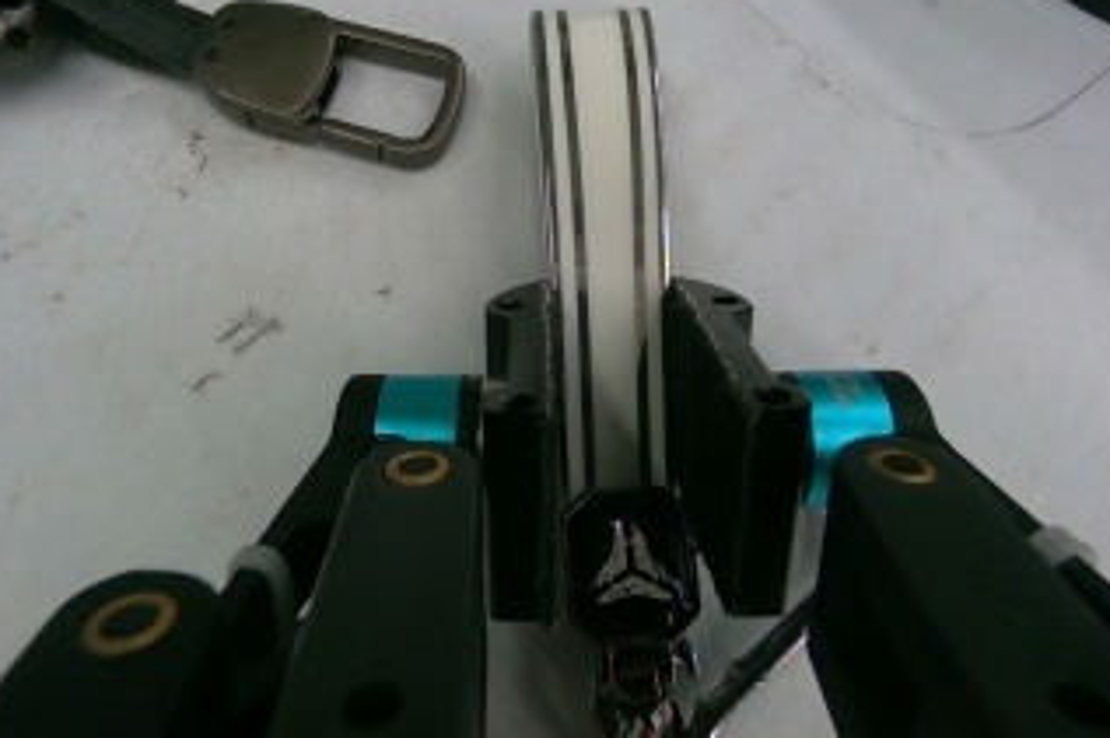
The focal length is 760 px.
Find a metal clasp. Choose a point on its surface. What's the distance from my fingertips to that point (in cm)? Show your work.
Where the fingertips would meet: pixel (591, 362), depth ≈ 11.2 cm
Metal clasp: pixel (271, 47), depth ≈ 11.9 cm
Forward = object depth - fingertip depth = 11.9 - 11.2 = 0.7 cm
Right of the fingertips ≈ -5.0 cm
Down from the fingertips ≈ -4.9 cm
Distance = √(forward² + right² + down²) = √(0.7² + (-5.0)² + (-4.9)²) = 7.0 cm
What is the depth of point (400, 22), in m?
0.131
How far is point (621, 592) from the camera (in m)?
0.078
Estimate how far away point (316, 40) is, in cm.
12.0
